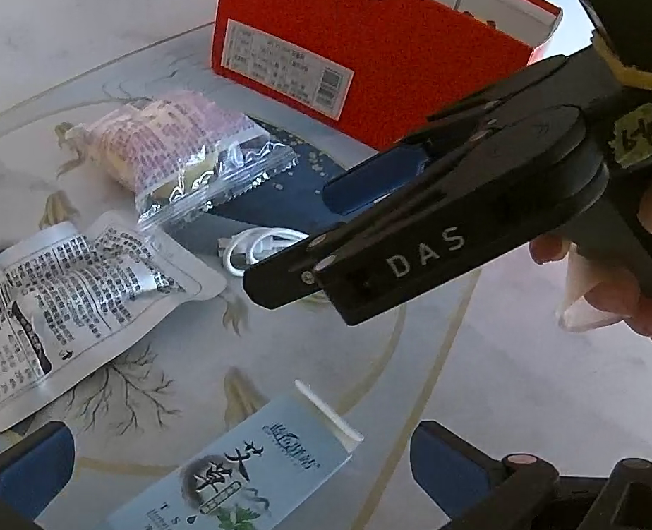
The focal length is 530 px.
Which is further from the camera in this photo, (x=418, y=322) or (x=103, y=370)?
(x=418, y=322)

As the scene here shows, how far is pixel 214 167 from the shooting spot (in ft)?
0.764

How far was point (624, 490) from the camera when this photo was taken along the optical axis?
77 millimetres

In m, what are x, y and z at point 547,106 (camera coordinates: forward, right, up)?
(0.143, 0.067, 0.047)

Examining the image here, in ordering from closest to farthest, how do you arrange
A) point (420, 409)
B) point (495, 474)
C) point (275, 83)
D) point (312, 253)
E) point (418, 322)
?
point (495, 474), point (312, 253), point (420, 409), point (418, 322), point (275, 83)

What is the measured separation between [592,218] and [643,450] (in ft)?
0.499

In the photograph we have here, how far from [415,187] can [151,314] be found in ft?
0.365

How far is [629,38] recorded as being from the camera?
0.380ft

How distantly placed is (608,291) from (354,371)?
106 mm

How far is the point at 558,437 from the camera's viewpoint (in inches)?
8.66

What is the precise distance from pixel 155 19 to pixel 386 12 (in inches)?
9.56

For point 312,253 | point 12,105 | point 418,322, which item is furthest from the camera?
point 12,105

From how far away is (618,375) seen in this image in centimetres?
26.2

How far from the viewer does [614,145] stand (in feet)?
0.403

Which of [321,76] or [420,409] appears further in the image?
[321,76]

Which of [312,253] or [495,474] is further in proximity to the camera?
[312,253]

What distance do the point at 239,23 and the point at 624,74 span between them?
278 mm

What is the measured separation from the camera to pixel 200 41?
40.4 cm

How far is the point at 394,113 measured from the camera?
0.322m

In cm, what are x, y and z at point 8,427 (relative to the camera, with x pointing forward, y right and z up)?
(15.3, -10.8, -5.5)

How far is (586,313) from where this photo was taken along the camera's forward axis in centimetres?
17.8

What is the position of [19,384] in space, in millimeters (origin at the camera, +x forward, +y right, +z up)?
(161, -107, -41)

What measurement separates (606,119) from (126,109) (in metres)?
0.221
